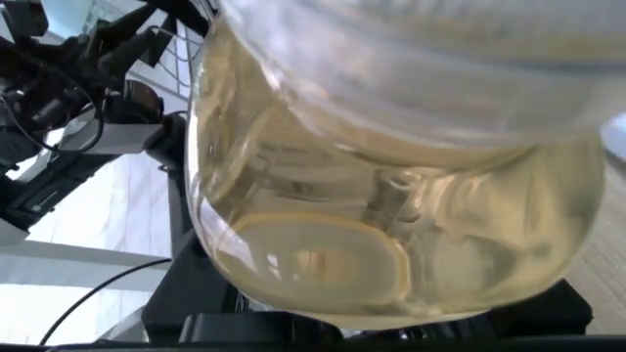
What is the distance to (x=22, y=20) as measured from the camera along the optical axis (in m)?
0.340

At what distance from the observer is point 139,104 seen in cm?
42.3

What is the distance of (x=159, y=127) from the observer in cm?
44.3

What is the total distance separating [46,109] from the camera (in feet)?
1.251

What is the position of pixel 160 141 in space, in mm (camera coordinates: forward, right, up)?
(452, -215, 48)

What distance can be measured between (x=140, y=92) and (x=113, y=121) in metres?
0.054

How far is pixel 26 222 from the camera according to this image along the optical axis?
44.5 centimetres

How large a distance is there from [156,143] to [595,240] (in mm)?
502

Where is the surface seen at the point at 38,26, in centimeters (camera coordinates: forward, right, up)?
(35.0, -30.2, 16.3)

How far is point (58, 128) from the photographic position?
0.393 metres

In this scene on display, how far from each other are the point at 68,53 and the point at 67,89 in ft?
0.139

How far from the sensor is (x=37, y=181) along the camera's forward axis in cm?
43.0

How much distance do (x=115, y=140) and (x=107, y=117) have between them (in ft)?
0.101

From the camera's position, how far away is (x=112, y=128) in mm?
411

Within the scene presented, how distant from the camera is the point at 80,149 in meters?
0.406

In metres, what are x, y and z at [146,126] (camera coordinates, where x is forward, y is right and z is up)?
(0.433, -0.226, 0.066)
